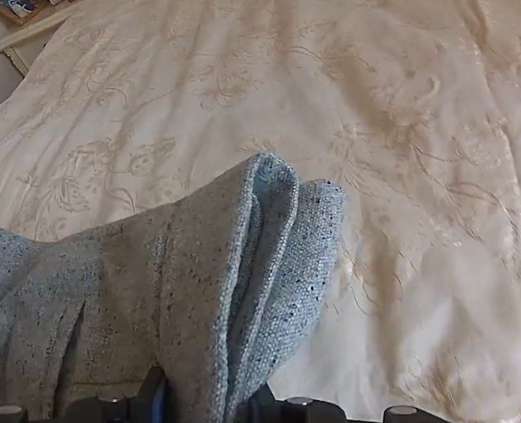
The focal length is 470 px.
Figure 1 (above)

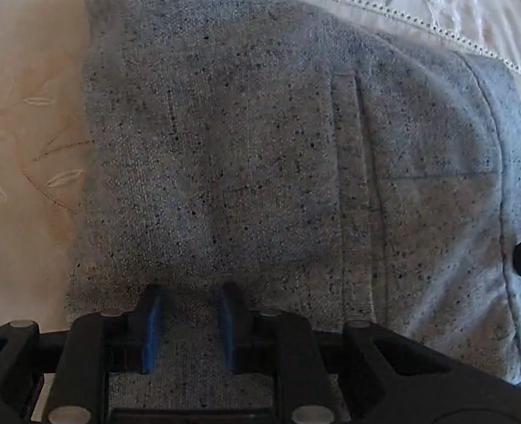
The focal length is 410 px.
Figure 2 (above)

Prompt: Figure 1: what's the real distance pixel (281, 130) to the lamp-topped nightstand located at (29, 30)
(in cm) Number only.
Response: 150.9

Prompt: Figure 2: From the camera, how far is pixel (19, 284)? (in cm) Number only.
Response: 15.7

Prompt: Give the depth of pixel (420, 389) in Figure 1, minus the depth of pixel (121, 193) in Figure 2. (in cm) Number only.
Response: 12.0

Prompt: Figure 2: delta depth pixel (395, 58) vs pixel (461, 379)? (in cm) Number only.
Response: 9.9

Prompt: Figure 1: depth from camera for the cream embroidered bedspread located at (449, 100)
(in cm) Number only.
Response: 43.6

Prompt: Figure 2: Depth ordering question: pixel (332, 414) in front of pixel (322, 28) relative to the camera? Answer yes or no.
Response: Yes

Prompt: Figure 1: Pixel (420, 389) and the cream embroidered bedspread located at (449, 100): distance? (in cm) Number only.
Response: 28.7

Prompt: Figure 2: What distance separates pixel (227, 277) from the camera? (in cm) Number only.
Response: 15.2

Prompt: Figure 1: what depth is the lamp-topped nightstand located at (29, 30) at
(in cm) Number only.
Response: 155.3

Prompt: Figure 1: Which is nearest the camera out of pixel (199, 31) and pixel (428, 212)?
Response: pixel (428, 212)

